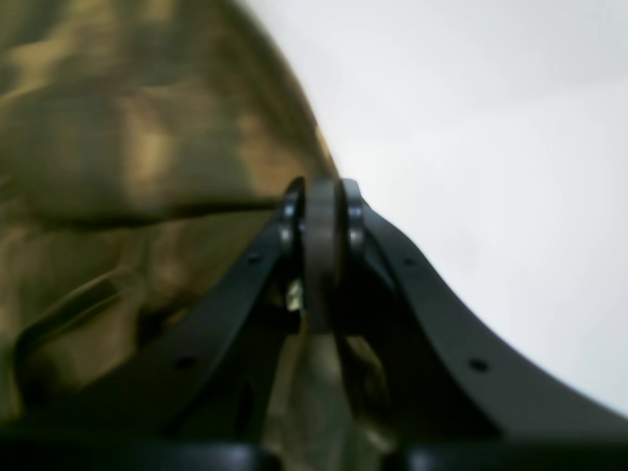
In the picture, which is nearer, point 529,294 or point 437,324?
point 437,324

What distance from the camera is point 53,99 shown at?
177mm

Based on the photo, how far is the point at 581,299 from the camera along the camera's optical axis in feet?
0.517

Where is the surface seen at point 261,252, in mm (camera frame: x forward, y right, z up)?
(88, -13, -4)

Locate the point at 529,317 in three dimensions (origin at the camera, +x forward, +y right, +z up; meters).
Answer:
(0.161, 0.100, -0.038)

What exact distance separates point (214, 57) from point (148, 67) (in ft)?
0.110

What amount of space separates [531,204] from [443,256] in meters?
0.047

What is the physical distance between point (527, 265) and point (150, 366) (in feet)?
0.533

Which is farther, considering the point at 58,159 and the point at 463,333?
the point at 58,159

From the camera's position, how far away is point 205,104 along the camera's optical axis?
167 millimetres

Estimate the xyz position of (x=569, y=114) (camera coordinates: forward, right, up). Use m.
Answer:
(0.159, 0.118, 0.056)

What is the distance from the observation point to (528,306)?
16.1cm

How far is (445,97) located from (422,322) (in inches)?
5.49

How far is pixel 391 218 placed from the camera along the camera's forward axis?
0.172m

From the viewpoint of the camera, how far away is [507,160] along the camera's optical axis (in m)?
0.164

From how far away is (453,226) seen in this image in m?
0.167

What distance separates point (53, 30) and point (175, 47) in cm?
6.6

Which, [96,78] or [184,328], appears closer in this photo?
[184,328]

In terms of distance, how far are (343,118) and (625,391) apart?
18.1 cm

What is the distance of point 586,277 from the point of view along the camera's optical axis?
15.7 cm

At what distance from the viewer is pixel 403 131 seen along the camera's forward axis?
171mm
